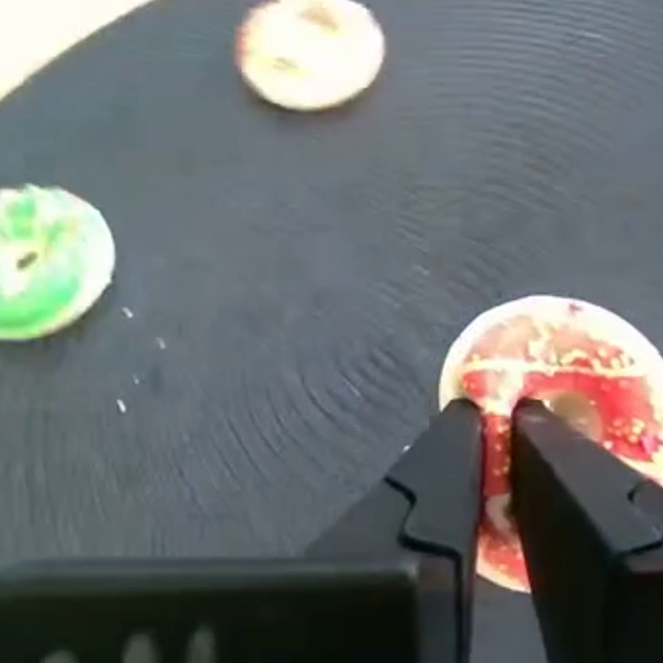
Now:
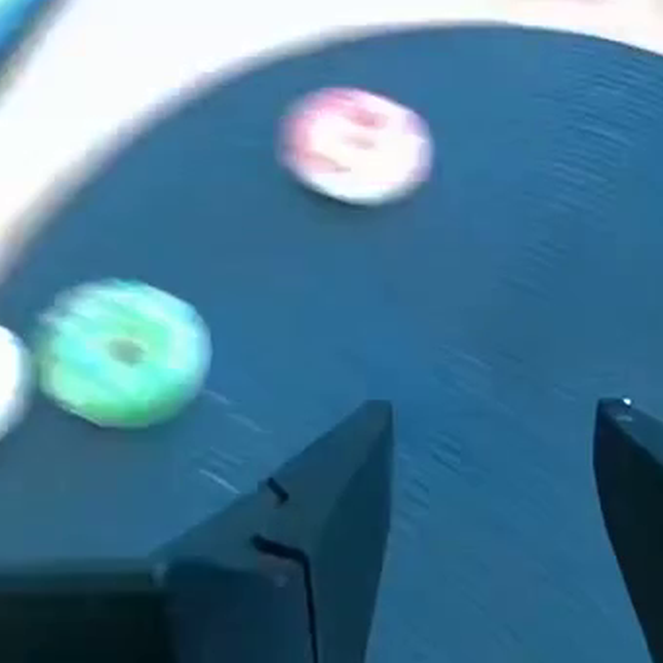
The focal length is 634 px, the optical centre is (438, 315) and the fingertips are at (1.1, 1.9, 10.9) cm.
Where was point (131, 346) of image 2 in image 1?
[22, 249]
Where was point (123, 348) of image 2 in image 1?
[13, 251]
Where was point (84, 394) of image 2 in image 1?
out of view
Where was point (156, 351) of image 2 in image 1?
[48, 256]
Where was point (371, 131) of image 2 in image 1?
[326, 30]
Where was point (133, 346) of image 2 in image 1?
[24, 249]
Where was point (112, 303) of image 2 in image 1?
[11, 204]
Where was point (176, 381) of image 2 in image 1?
[71, 290]
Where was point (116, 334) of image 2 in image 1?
[5, 236]
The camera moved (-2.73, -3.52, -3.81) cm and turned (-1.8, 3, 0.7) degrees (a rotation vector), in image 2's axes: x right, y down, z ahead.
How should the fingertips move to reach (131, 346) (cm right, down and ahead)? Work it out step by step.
Match in image 1: (22, 249)
Lens distortion: small
Without the rotation = (22, 249) rotated by (1.8, -3, -0.7) degrees = (-30, 231)
Shift in x = -30 − 131 = -161 px
Pixels from centre = -30 − 438 = -468 px
Depth = (focal length × move right − pixels from centre × move ahead) / shift = (634 × (-2.73) − (-468) × (-3.81)) / (-161) = (-1730.82 − 1783.08) / (-161) = -3513.9 / (-161) = 21.8 cm
Right of the camera = (x − centre x) × depth / focal length = (131 − 438) × 21.8 / 634 = -10.6 cm
Down from the camera = (y − centre y) × depth / focal length = (346 − 315) × 21.8 / 634 = 1.1 cm
From the fingertips = (right, down, depth) − fingertips = (-10.6, 1.1, 21.8) − (1.1, 1.9, 10.9) = (-11.7, -0.8, 10.9) cm
Between the fingers? no
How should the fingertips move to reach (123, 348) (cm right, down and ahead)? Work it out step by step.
Match in image 1: (13, 251)
Lens distortion: small
Without the rotation = (13, 251) rotated by (1.8, -3, -0.7) degrees = (-40, 234)
Shift in x = -40 − 123 = -163 px
Pixels from centre = -40 − 438 = -478 px
Depth = (focal length × move right − pixels from centre × move ahead) / shift = (634 × (-2.73) − (-478) × (-3.81)) / (-163) = (-1730.82 − 1821.18) / (-163) = -3552 / (-163) = 21.8 cm
Right of the camera = (x − centre x) × depth / focal length = (123 − 438) × 21.8 / 634 = -10.8 cm
Down from the camera = (y − centre y) × depth / focal length = (348 − 315) × 21.8 / 634 = 1.1 cm
From the fingertips = (right, down, depth) − fingertips = (-10.8, 1.1, 21.8) − (1.1, 1.9, 10.9) = (-11.9, -0.8, 10.9) cm
Between the fingers? no
